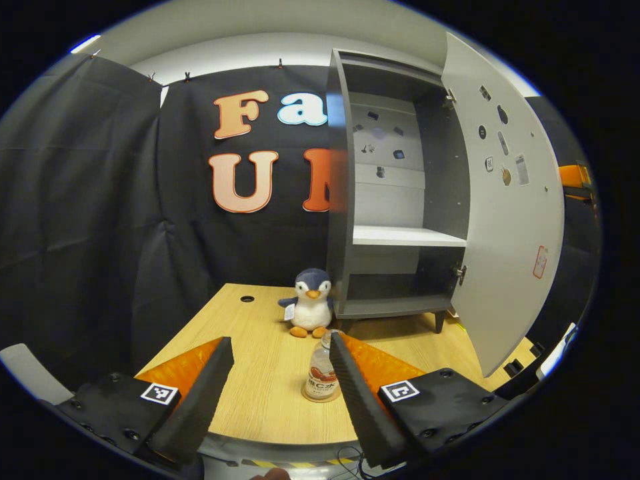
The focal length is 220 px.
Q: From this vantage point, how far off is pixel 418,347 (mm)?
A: 530mm
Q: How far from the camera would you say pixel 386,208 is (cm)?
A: 79.3cm
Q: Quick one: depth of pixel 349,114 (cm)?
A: 42.8cm
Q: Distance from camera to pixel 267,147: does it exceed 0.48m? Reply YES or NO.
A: YES
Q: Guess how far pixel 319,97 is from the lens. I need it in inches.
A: 34.3in
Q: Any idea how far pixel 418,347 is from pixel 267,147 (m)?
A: 1.081m
